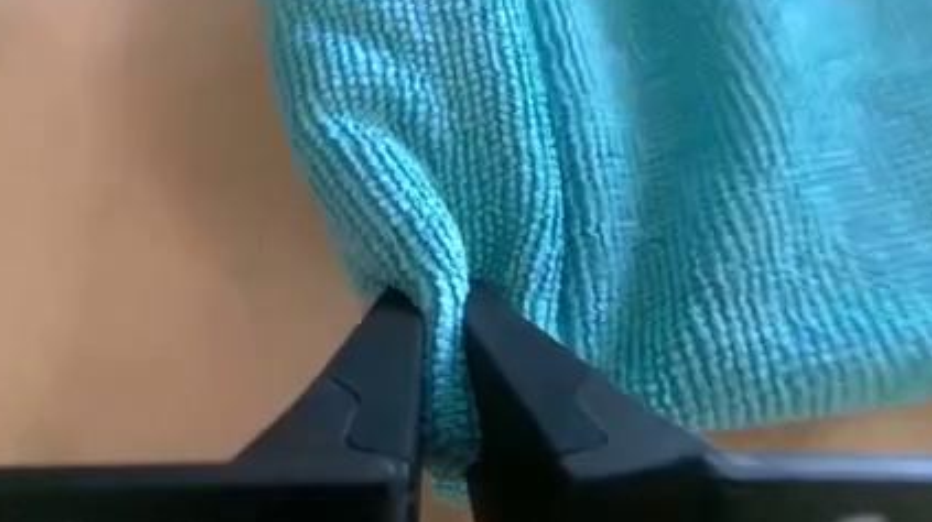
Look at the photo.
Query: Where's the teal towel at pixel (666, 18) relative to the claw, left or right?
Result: Right.
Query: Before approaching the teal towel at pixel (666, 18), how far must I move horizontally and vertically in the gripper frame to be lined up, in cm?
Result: 4 cm right and 4 cm up.
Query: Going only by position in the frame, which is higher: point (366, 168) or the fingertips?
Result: Point (366, 168).
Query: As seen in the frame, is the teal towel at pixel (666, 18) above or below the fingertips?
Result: Above.
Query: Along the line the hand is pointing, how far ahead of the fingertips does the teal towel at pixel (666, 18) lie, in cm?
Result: 4 cm.
